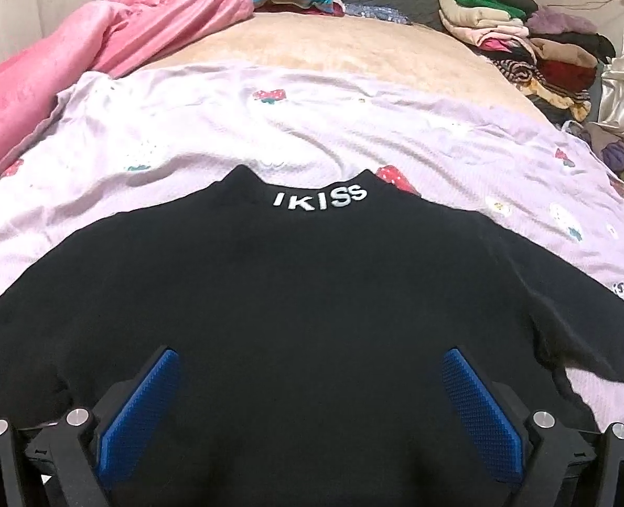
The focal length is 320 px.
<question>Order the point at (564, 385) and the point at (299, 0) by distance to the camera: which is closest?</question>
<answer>The point at (564, 385).</answer>
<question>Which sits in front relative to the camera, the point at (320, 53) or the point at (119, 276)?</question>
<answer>The point at (119, 276).</answer>
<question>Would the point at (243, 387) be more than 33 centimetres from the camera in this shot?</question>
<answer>No.</answer>
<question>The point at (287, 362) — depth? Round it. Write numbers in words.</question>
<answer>Twenty centimetres.</answer>
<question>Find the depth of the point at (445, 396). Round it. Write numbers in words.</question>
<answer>Twenty centimetres.</answer>
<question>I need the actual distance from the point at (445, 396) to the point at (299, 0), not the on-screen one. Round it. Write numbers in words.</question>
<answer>One hundred fifty-eight centimetres.</answer>
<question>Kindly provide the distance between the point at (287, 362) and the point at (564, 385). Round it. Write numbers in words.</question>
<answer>Twenty-four centimetres.</answer>
